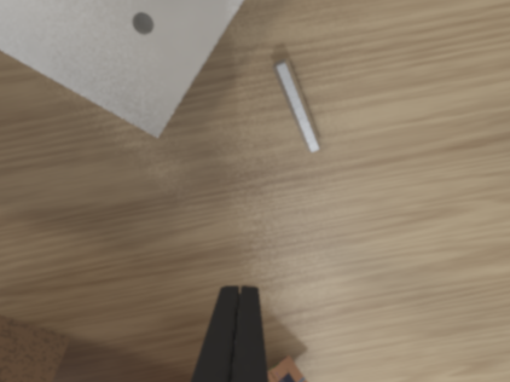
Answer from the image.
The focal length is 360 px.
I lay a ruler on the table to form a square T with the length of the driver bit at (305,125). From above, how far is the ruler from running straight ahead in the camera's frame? 66°.
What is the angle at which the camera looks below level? 57°.
